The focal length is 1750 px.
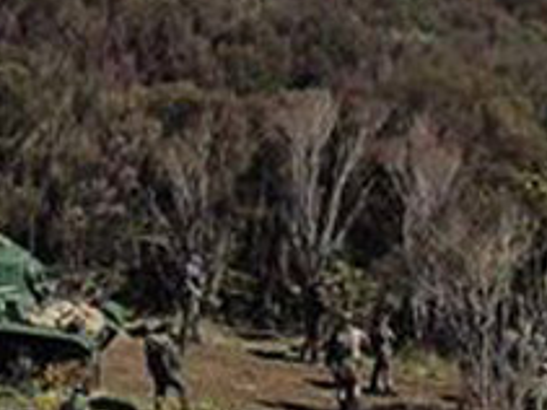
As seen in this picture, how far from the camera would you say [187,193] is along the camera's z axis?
25.3m

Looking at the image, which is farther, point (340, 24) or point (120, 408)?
point (340, 24)

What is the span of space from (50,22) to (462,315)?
17.1 m

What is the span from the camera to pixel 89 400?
63.3 ft

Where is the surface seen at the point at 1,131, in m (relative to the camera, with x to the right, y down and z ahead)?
(-4.20, -1.14, 27.27)

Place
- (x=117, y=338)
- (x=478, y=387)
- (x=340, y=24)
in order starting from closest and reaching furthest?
(x=478, y=387), (x=117, y=338), (x=340, y=24)

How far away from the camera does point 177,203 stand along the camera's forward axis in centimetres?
2565

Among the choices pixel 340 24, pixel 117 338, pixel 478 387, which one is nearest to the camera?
pixel 478 387

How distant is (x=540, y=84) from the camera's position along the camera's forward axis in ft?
105

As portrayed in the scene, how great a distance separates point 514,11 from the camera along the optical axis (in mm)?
44873

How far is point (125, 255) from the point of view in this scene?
2630cm

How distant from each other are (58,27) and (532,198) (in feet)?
43.8

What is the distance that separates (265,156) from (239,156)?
17.2 inches

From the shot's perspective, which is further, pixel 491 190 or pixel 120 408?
pixel 491 190

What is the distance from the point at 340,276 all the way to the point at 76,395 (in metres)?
7.82

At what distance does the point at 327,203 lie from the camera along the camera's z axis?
2619cm

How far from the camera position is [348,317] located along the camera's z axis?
22.7 metres

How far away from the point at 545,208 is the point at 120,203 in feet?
21.1

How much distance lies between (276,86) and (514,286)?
32.0ft

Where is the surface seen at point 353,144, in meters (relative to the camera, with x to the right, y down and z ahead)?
(1.20, -0.90, 25.94)

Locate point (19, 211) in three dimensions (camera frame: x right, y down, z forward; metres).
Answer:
(-3.85, 0.10, 26.74)

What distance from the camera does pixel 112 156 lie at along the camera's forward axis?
27.0m

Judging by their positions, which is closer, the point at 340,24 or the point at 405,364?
the point at 405,364
